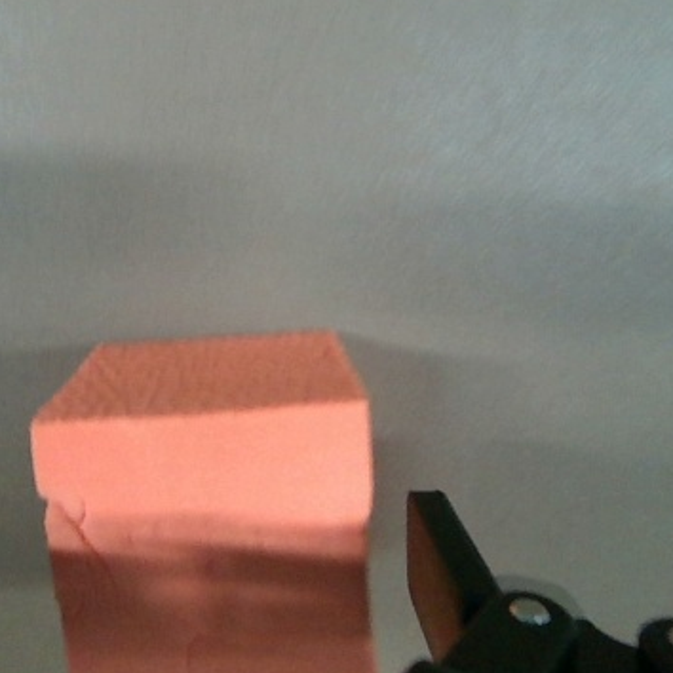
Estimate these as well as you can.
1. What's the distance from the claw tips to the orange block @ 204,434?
0.043 metres.
